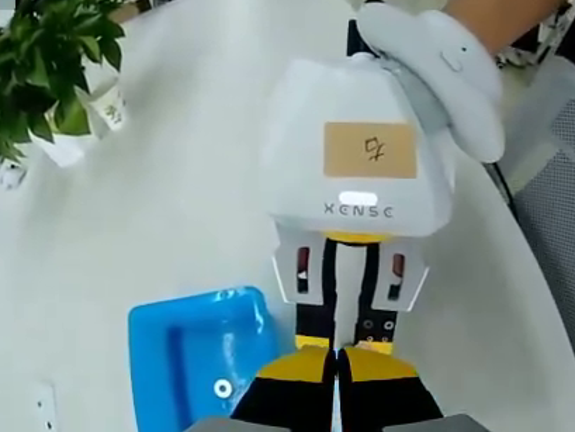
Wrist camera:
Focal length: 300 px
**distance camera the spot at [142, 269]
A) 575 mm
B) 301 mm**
B)

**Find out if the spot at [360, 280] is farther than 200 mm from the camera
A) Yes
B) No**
A)

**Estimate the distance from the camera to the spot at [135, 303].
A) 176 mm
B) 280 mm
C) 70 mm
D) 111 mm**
B)

